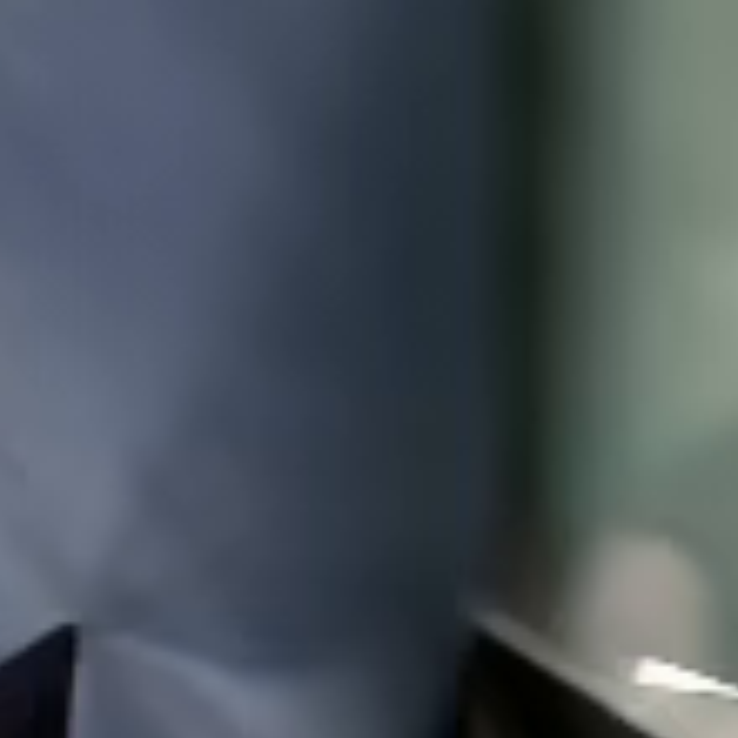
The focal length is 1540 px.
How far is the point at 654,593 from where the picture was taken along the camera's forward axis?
0.156 meters

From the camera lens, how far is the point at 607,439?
0.495 ft

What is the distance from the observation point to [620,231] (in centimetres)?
13.8

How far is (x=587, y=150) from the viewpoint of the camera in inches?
5.36

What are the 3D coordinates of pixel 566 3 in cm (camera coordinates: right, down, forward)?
(1.6, -3.1, 13.0)

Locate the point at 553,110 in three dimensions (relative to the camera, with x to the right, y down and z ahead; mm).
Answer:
(16, -23, 137)

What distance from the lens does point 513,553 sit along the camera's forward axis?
16.8 cm

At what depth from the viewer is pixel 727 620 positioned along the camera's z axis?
0.151 m

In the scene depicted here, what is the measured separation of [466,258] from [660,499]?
0.098ft

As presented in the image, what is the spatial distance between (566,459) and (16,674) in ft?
0.218

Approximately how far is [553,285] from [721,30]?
3.2 centimetres

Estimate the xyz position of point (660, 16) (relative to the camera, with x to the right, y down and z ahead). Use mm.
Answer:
(23, -28, 125)

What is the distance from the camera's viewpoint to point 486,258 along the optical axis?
15.0cm

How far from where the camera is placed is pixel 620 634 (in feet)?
0.534

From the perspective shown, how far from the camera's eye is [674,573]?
153 mm
